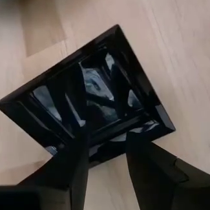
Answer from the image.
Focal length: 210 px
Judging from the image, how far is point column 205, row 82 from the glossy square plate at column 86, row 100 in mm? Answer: 64
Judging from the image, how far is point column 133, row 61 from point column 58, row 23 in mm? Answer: 71
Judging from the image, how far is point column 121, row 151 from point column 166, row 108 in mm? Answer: 34
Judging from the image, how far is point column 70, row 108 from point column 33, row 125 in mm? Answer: 21
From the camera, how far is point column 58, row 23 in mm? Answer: 136
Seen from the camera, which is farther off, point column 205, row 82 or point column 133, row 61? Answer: point column 205, row 82
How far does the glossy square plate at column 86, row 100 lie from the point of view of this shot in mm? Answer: 97
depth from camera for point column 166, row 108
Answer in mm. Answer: 118
